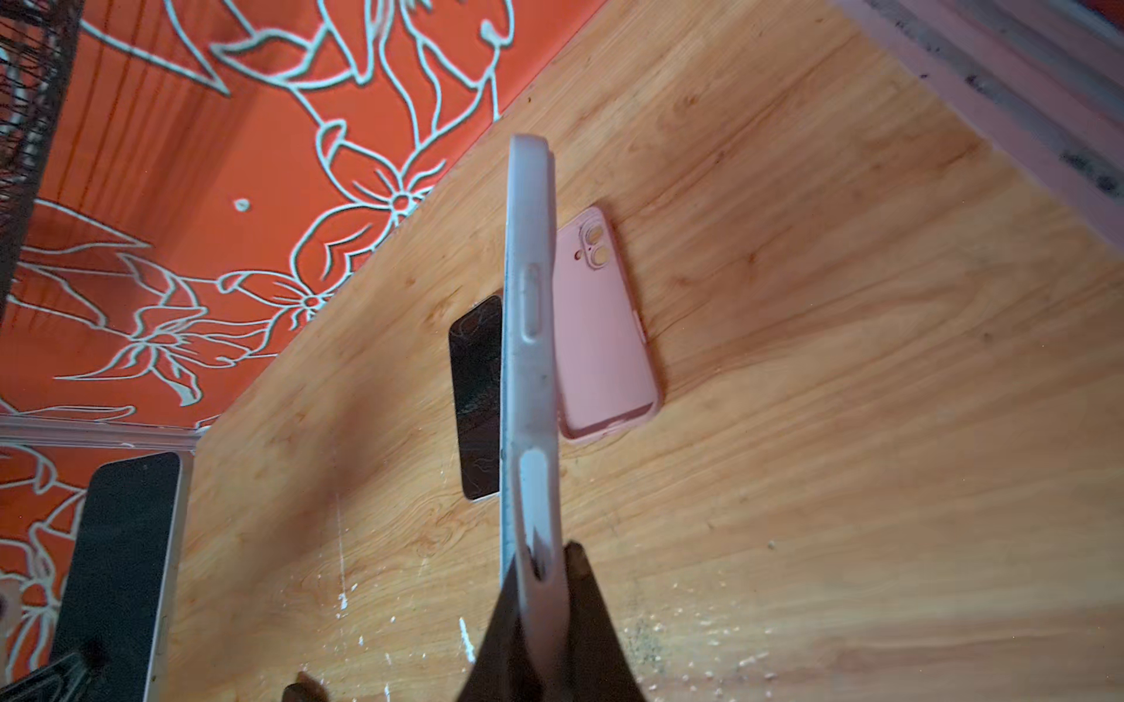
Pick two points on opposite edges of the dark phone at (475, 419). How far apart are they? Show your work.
True size ≈ 14.7 cm
Opposite edges: (475, 306), (475, 499)
Apparent size = 499 - 306 = 193 px
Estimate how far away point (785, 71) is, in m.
0.23
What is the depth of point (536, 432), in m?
0.08
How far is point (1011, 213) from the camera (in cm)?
16.2
